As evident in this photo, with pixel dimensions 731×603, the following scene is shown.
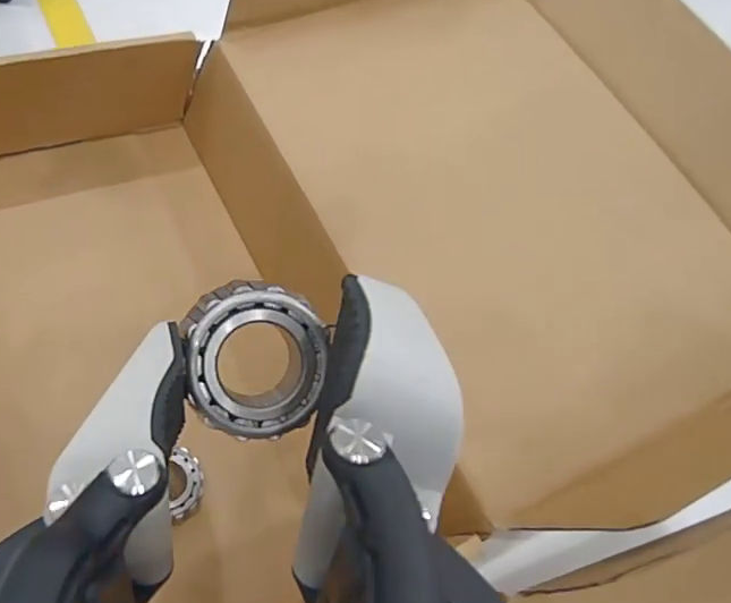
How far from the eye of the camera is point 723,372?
0.30 meters

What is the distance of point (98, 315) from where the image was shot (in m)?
0.27

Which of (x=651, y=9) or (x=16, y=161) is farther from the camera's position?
(x=651, y=9)

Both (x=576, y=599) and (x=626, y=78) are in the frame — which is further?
(x=626, y=78)

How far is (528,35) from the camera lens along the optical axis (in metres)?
0.37

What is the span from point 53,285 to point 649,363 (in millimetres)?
308

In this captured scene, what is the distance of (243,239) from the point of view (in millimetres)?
332

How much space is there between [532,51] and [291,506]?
305mm

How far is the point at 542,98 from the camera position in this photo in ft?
1.15

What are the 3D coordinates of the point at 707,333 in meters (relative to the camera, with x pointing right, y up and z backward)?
(0.166, -0.017, -0.307)

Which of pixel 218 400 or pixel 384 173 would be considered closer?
pixel 218 400

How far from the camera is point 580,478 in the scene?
0.840ft

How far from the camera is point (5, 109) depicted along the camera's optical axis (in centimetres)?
27.2

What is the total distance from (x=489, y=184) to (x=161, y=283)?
7.42 inches

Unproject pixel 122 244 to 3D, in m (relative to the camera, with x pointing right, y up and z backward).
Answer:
(-0.144, 0.034, -0.300)

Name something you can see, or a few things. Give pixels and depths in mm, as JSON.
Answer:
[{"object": "smaller bearing", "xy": [187, 481], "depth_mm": 242}]

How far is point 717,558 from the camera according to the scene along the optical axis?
0.721 ft

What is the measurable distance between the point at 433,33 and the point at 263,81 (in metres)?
0.12
